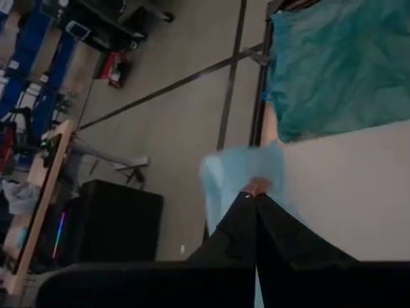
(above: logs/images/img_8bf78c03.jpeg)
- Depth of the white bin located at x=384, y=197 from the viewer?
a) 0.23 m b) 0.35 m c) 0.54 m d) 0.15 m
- b
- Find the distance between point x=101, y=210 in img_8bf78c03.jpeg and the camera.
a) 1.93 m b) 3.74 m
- a
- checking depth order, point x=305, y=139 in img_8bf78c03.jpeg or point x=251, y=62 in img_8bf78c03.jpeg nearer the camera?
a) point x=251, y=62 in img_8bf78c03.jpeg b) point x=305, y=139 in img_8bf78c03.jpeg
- b
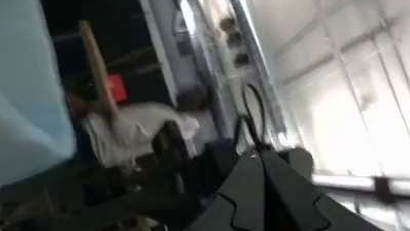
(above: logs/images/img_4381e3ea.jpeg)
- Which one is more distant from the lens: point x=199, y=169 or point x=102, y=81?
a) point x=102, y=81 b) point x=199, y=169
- a
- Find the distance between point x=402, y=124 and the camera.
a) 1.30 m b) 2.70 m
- b
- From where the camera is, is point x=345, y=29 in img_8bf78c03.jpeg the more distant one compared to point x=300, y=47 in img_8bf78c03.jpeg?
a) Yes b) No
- b
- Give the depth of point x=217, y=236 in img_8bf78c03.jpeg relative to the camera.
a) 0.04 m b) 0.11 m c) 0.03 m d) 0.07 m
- d
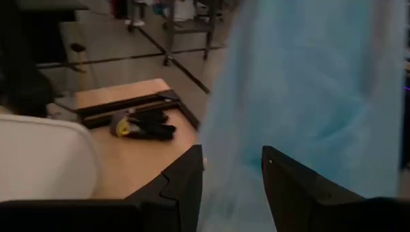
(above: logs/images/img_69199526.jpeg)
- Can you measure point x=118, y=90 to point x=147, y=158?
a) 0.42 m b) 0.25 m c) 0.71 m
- b
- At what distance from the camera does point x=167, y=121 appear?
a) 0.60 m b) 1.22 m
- a
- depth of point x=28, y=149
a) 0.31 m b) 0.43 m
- a
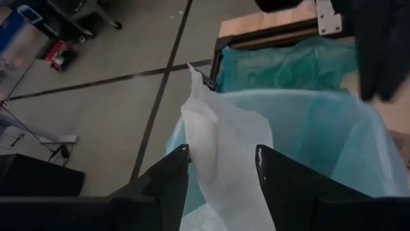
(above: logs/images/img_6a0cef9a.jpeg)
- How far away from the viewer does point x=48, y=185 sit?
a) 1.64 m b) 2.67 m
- a
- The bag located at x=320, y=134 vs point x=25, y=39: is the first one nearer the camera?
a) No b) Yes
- b
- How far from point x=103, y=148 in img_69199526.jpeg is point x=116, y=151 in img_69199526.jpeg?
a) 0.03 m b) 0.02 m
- a
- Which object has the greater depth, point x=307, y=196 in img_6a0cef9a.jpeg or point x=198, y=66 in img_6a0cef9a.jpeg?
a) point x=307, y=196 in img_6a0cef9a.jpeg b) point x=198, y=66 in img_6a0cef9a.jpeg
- b
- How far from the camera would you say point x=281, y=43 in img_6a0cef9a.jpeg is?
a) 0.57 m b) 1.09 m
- a
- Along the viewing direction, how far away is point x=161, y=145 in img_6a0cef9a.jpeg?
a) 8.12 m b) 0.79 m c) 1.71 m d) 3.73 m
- c
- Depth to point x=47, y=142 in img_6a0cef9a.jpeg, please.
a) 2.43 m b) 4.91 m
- a
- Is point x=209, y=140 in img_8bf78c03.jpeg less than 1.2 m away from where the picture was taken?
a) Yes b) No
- b
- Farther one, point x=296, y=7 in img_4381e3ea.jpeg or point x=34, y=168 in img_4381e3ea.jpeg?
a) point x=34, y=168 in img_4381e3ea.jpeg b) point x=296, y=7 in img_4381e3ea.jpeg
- b
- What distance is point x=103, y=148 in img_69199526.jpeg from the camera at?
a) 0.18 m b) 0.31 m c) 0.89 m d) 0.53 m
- d
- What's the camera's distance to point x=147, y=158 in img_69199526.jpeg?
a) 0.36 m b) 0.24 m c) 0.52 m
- c
